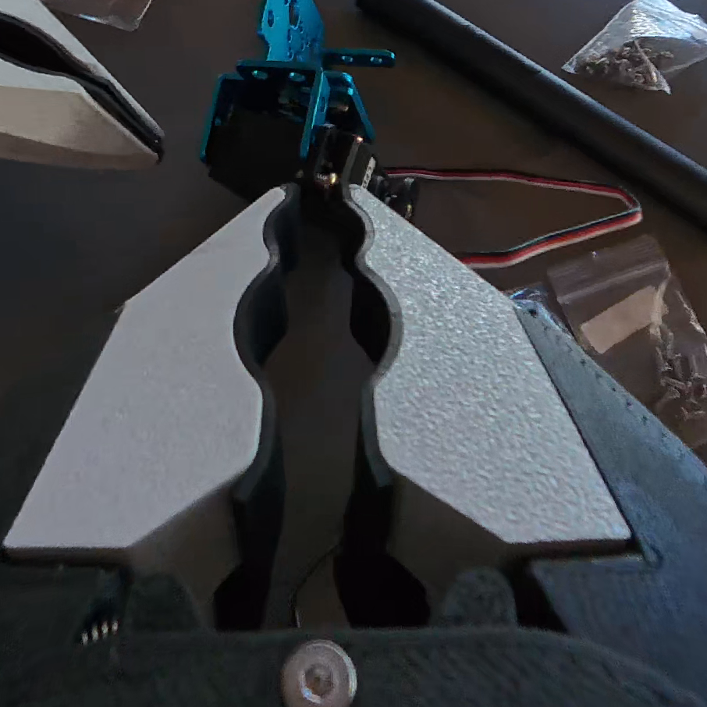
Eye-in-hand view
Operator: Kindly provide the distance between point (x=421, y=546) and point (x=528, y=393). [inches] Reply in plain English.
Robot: The actual distance between point (x=421, y=546) and point (x=528, y=393) is close to 0.9 in.
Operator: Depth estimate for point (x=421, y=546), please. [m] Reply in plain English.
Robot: Relative to the camera, point (x=421, y=546) sits at a depth of 0.076 m.
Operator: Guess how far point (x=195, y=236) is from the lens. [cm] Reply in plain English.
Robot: The range from the camera to point (x=195, y=236) is 19.2 cm.
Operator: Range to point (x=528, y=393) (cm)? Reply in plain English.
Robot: Point (x=528, y=393) sits 8.5 cm from the camera.
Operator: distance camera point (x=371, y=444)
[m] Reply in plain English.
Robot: Point (x=371, y=444) appears at a camera distance of 0.079 m.
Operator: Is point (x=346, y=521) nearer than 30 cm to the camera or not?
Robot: yes
